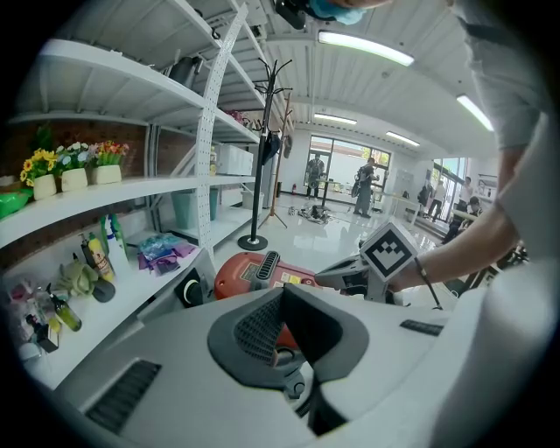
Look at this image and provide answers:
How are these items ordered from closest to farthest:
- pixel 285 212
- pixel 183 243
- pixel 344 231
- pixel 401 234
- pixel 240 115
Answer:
1. pixel 401 234
2. pixel 183 243
3. pixel 240 115
4. pixel 344 231
5. pixel 285 212

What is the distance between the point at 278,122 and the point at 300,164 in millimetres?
1693

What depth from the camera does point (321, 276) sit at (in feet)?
0.814

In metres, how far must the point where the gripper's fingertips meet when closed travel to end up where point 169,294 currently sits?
0.292

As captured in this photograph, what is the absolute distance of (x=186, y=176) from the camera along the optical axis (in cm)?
71.9

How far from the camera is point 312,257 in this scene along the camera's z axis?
1179 millimetres

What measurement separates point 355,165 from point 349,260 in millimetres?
5589

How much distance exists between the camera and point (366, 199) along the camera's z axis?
3.132 meters

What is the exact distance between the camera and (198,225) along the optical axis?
0.699m

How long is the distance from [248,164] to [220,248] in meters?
0.922

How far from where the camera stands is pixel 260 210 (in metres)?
1.838

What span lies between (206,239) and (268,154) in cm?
79.8

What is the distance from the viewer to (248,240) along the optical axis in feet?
4.198

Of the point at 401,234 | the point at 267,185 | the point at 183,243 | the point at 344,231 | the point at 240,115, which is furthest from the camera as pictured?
the point at 267,185

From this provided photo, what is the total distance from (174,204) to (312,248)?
1321 mm

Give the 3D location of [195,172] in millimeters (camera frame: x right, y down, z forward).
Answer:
(-461, -266, 607)

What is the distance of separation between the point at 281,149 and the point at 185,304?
1.637 metres

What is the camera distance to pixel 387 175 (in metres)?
4.453

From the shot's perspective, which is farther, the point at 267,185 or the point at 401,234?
the point at 267,185

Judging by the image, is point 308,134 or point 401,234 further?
point 308,134

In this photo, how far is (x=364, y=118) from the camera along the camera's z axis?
9.679 ft

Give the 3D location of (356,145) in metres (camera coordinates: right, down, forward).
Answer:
(2.901, -2.986, 4.278)

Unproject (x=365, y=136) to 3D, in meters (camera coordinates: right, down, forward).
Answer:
(3.251, -3.372, 4.069)

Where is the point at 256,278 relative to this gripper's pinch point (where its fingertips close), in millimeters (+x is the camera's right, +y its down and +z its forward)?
(-56, 54, 128)

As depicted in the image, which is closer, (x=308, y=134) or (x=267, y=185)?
(x=267, y=185)

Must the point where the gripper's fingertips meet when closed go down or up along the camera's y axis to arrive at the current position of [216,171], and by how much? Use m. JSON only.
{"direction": "up", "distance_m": 0.489}

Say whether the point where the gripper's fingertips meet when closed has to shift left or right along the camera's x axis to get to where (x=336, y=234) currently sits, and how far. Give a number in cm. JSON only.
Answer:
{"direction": "right", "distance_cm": 77.1}
